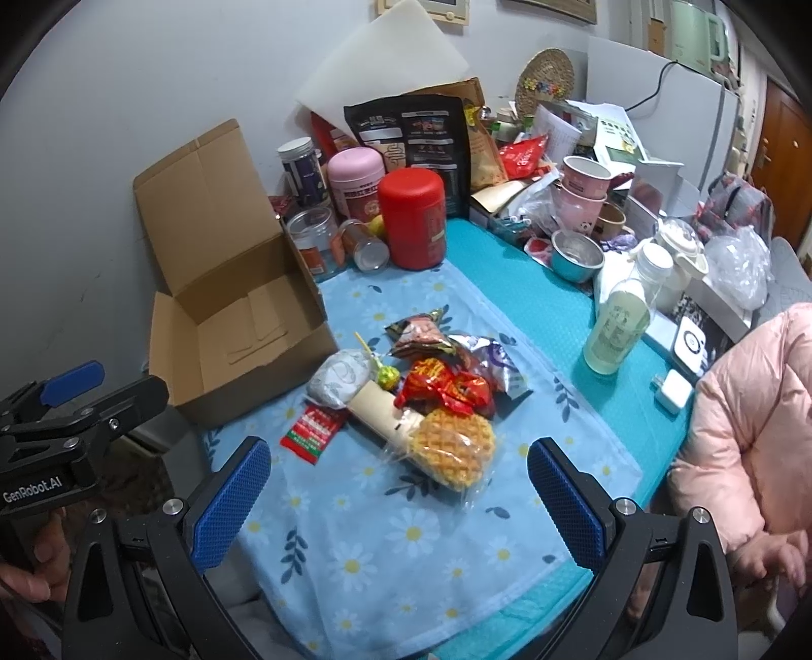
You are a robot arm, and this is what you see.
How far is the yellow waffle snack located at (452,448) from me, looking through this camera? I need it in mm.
274 mm.
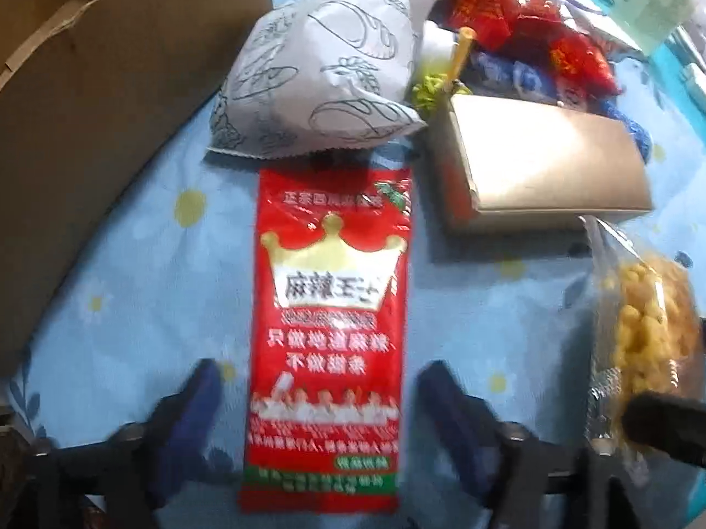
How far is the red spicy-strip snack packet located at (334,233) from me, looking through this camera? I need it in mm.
119 mm.
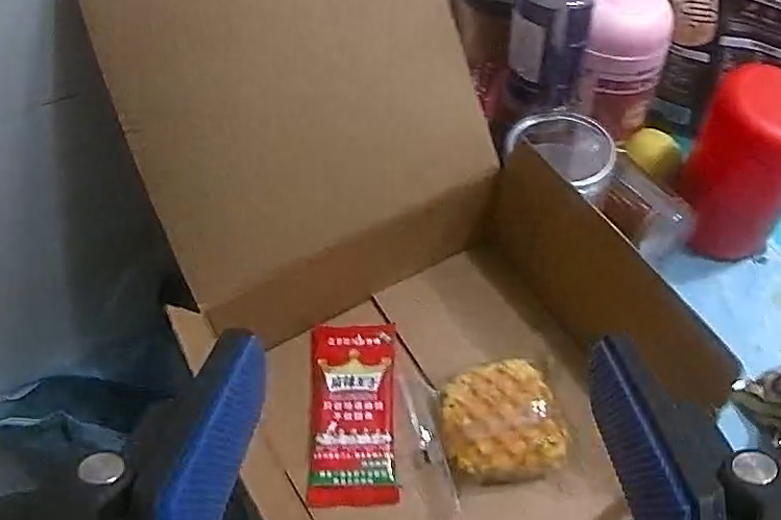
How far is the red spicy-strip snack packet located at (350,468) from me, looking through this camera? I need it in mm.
375 mm.
